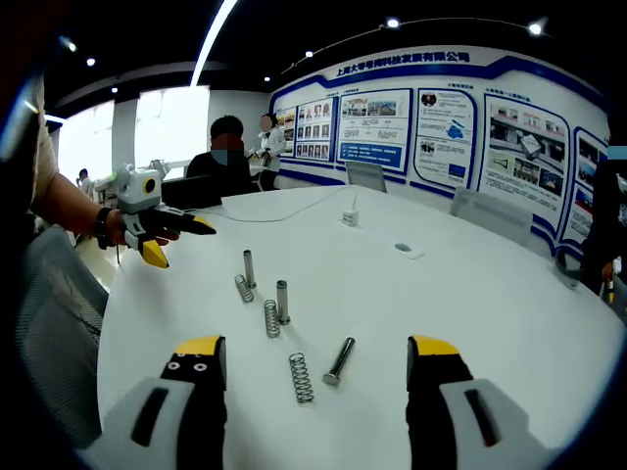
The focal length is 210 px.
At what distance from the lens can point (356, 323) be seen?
24.0cm

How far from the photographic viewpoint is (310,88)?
2.97 metres

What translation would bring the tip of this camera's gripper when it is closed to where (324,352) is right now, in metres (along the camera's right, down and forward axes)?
(0.004, 0.055, 0.073)

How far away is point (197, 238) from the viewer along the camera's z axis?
1.413ft

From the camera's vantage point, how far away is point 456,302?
0.27 metres

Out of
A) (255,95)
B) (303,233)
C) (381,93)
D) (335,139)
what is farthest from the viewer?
(255,95)

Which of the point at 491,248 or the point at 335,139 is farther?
the point at 335,139

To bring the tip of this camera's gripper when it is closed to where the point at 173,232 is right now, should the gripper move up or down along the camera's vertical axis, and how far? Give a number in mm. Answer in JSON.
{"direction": "up", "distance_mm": 79}

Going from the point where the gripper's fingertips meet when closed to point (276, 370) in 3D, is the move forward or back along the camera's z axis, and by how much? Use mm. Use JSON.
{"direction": "forward", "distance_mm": 47}

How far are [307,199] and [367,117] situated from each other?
217.3 centimetres

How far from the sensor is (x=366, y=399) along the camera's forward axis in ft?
0.48

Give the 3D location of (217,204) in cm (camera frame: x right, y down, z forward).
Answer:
(-36.5, -14.1, 69.0)

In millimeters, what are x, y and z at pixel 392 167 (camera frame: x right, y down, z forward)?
(888, -882, 2223)

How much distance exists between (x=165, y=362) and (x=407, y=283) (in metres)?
0.36

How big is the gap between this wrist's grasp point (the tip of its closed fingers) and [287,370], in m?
0.09

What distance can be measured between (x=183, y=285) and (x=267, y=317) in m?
0.16

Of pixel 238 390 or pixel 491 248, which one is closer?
pixel 238 390

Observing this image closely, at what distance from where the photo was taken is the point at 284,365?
17.9 centimetres

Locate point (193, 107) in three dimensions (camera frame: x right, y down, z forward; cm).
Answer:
(-268.2, -293.5, 316.5)

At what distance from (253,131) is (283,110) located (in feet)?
3.18

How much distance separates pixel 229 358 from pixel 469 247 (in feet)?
2.08

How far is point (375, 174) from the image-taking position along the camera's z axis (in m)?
1.73

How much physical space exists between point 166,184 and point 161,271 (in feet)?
1.25

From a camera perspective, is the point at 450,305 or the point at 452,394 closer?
the point at 452,394

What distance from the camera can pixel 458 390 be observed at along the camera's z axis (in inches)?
2.64

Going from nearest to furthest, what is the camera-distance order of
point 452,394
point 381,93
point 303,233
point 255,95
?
point 452,394 → point 303,233 → point 381,93 → point 255,95

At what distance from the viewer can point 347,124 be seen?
2.58 m
